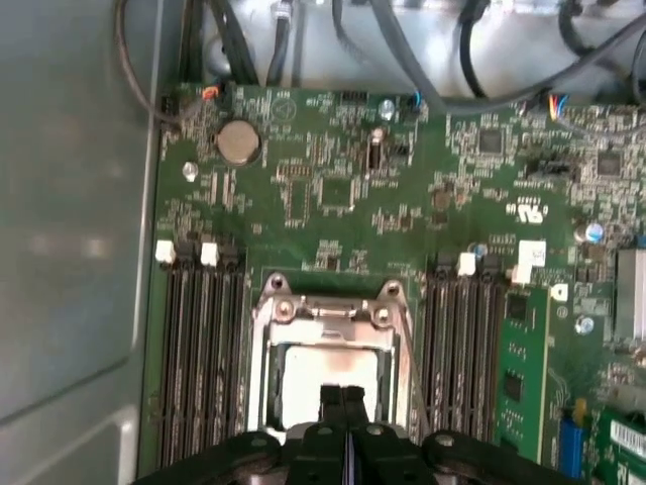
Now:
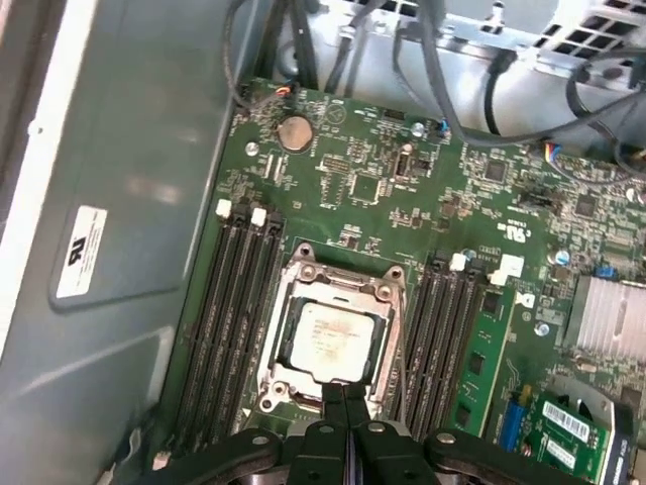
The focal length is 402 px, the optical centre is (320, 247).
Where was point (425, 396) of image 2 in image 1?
hidden
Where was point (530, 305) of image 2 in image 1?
[564, 297]
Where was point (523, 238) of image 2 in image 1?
[540, 218]
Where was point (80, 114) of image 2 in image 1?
out of view
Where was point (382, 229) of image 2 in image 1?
[365, 239]
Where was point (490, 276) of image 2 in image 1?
[509, 273]
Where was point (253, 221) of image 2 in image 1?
[204, 261]
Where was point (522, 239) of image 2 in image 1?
[539, 219]
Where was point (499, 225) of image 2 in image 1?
[507, 207]
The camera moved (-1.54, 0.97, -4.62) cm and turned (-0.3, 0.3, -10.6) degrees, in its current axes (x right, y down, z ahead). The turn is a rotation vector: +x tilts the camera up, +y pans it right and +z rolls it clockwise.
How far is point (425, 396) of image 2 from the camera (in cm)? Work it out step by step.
Same point in image 1: hidden, so can't triangulate
Depth: about 23.5 cm
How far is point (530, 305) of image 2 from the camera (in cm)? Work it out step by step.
Same point in image 1: (564, 297)
Lens distortion: small
Corrected for the turn = (564, 297) rotated by (0.3, -0.3, 10.6) degrees = (548, 338)
Parallax in y = 338 - 305 = 33 px
Pixels from centre = 338 - 247 = 91 px
Depth = (focal length * move down - pixels from centre * move ahead) / parallax = (402 * 0.97 - 91 * (-4.62)) / 33 = (389.94 - (-420.42)) / 33 = 810.36 / 33 = 24.6 cm
